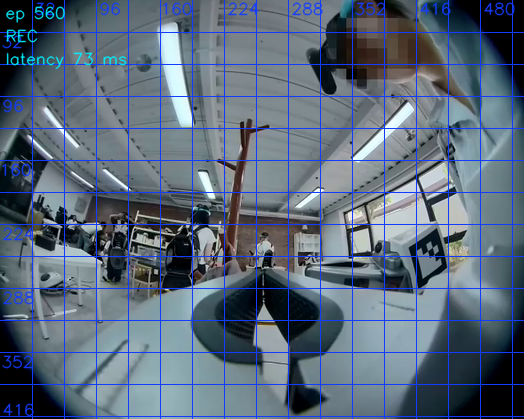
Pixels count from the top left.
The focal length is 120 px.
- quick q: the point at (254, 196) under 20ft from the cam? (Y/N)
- Y
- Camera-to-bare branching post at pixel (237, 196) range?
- 1.2ft
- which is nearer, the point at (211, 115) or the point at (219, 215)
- The point at (211, 115)
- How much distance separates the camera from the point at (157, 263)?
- 7.5ft
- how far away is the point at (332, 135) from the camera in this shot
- 5.5ft
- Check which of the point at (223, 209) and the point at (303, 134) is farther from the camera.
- The point at (223, 209)
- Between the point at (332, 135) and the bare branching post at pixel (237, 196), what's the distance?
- 6.9ft
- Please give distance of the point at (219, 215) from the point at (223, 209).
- 0.9ft
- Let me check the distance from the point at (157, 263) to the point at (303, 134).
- 13.4ft
